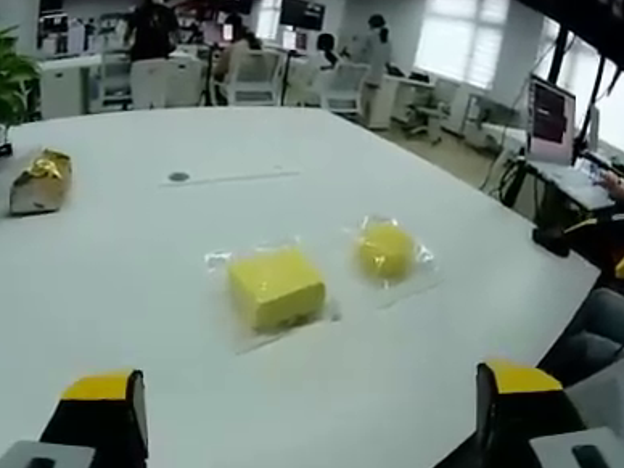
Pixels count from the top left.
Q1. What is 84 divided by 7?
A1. 84 divided by 7 is 12.

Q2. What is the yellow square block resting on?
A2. The yellow square block is resting on the white table, in its clear wrapper.

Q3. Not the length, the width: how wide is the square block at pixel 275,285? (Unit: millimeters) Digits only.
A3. 99

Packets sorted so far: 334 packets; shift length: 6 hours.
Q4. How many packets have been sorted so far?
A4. 334 packets have been sorted so far.

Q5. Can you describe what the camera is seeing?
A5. A large white table in an office holds a few small items, including some in clear plastic wrapping. Two black and yellow gripper parts show at the bottom of the view. People, chairs and desks are visible in the background.

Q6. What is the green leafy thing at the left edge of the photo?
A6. It is a plant.

